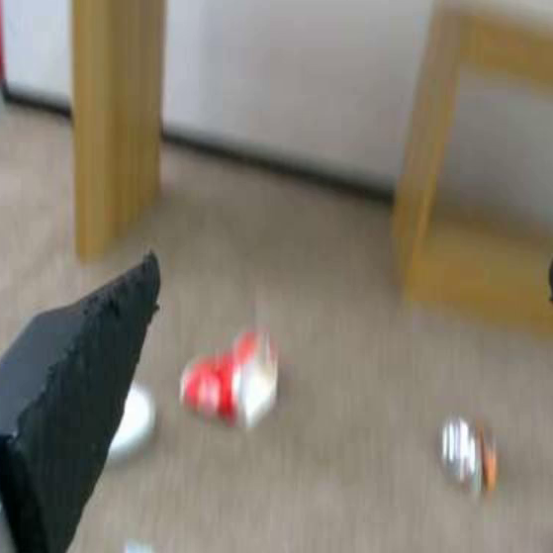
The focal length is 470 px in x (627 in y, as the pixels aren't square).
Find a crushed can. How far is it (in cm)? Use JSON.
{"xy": [230, 387], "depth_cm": 68.0}
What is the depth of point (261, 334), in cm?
84.6
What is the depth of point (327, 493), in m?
0.623
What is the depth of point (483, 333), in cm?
100.5
